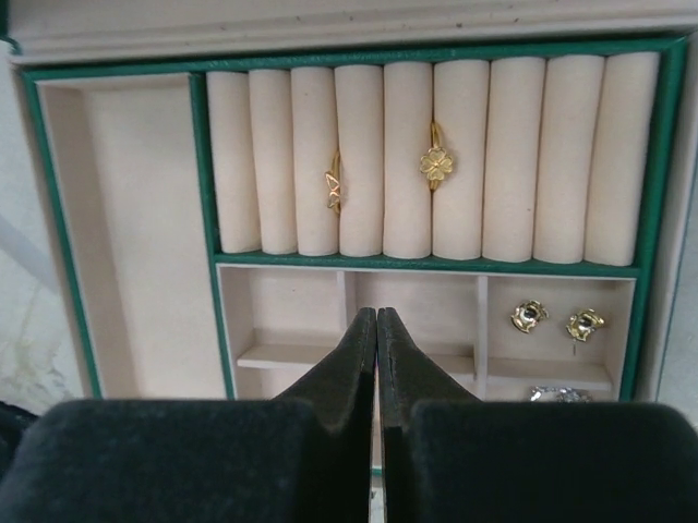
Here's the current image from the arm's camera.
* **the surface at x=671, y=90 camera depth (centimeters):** 12
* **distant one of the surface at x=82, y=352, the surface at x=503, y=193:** surface at x=82, y=352
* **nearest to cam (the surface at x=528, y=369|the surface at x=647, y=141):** surface at x=647, y=141
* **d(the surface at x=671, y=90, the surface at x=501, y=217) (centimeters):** 6
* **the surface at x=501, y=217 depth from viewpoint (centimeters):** 15
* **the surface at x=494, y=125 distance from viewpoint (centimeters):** 14
